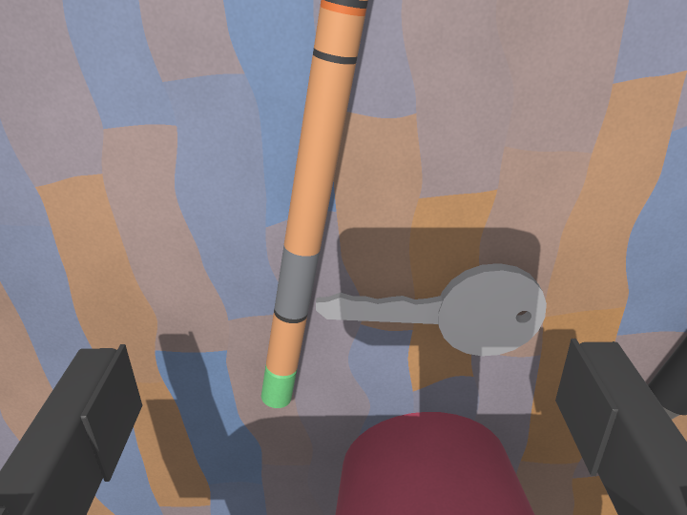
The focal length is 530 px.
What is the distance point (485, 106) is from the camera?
11.4 cm

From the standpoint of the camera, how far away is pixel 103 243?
5.20 inches

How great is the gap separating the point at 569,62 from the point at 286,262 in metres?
0.074

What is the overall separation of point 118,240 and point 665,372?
14.8cm

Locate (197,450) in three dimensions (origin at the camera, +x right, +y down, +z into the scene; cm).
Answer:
(-4.7, 6.2, 17.1)

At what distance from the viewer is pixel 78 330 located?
14.6 cm

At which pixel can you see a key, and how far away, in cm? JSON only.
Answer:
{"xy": [460, 309], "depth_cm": 13.7}

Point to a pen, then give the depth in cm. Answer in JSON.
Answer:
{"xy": [312, 188], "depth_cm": 11.4}

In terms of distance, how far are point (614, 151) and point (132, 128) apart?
0.350 ft

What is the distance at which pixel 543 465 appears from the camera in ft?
0.570

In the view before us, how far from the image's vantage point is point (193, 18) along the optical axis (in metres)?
0.105

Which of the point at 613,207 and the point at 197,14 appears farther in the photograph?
the point at 613,207

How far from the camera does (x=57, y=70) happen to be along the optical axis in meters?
0.111

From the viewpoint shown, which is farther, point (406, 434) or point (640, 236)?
point (406, 434)

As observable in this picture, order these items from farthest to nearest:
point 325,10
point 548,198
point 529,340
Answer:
point 529,340, point 548,198, point 325,10

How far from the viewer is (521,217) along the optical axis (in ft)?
0.418

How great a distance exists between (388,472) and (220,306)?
0.209 ft

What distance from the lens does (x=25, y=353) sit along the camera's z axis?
151mm

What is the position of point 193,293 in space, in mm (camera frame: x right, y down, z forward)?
(-39, 9, 140)
